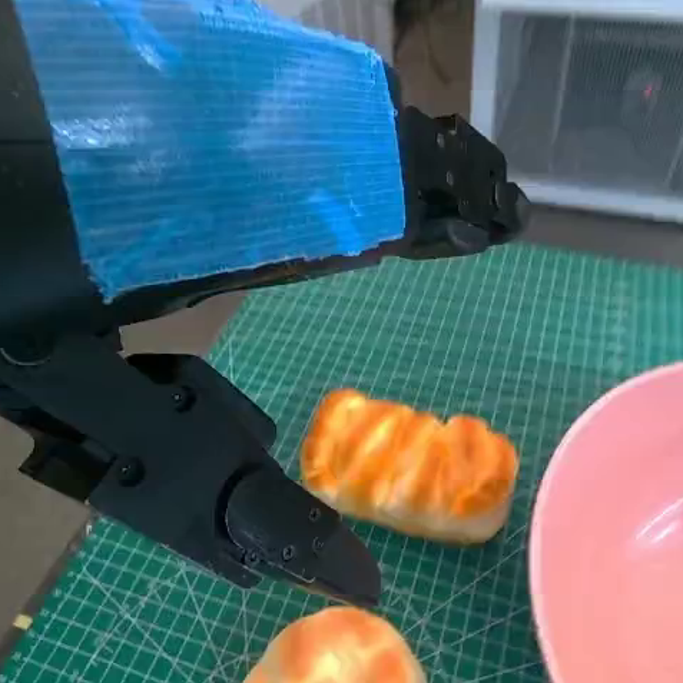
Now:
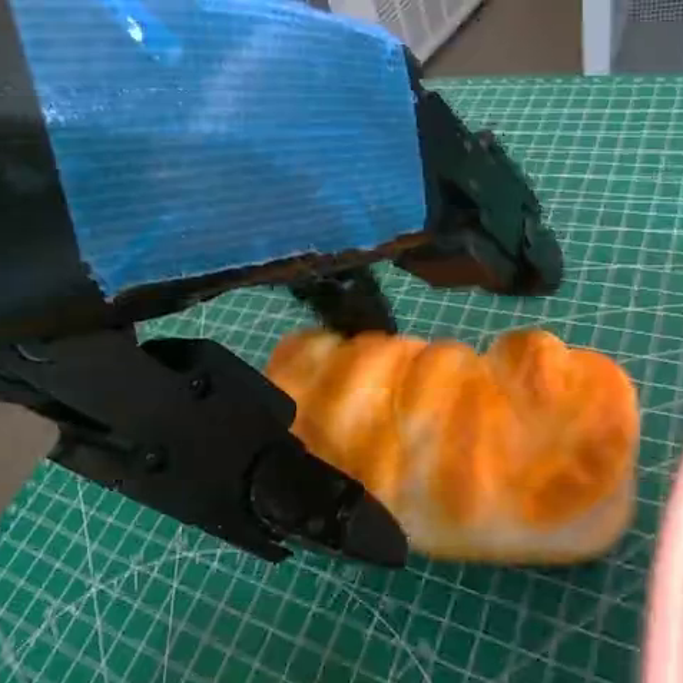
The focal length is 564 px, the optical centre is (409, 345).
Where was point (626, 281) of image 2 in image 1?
[512, 381]
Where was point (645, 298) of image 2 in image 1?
[522, 394]
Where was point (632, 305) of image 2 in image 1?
[515, 398]
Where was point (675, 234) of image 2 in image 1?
[539, 355]
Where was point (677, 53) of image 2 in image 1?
[543, 157]
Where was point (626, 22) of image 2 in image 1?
[504, 126]
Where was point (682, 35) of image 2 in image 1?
[547, 144]
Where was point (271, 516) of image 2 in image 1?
on the gripper
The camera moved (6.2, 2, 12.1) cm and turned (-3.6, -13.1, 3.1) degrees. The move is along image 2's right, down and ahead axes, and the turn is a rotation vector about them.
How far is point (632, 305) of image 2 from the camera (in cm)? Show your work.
Match in image 1: (515, 398)
Lens distortion: small
With the camera's turn undone = (515, 398) rotated by (3.6, 13.1, -3.1) degrees = (658, 355)
Disparity in y = 355 − 305 = 50 px
Pixels from centre = 355 − 345 = 10 px
Depth = (focal length × move down − pixels from centre × move ahead) ÷ disparity = (564 × 2 − 10 × 12.1) ÷ 50 = (1128 − 121) ÷ 50 = 1007 ÷ 50 = 20.1 cm
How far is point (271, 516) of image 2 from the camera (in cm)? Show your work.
Match in image 1: it moves with the camera, so can't triangulate
Depth ≈ 10.1 cm
